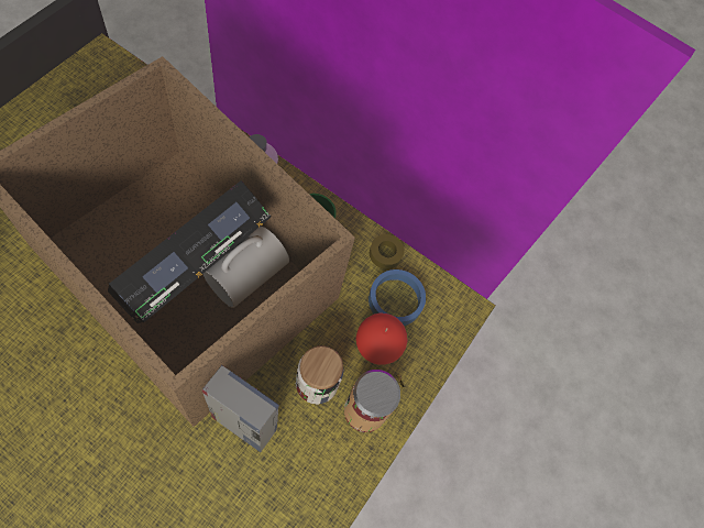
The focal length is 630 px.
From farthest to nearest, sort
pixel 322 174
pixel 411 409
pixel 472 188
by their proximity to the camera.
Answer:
1. pixel 322 174
2. pixel 472 188
3. pixel 411 409

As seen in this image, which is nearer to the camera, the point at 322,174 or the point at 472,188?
the point at 472,188

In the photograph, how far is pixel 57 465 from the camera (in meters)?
0.891

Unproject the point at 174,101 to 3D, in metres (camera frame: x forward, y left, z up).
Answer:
(0.984, 0.274, 0.250)

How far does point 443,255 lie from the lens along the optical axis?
5.397 ft

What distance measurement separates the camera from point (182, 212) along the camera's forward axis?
3.527 feet

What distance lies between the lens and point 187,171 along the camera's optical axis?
111.0 centimetres

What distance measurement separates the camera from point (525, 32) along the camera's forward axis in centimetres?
99.5

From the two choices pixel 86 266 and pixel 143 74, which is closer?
pixel 143 74

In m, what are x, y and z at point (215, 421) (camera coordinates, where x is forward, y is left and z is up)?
(0.941, 0.202, -0.233)

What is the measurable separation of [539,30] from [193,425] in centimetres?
79.6

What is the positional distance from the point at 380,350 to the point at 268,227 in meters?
0.273

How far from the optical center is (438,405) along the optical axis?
64.84 inches

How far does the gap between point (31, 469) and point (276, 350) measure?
370mm

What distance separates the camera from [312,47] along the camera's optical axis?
4.414 ft

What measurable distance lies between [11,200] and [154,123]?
0.275 meters

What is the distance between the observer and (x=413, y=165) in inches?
56.57
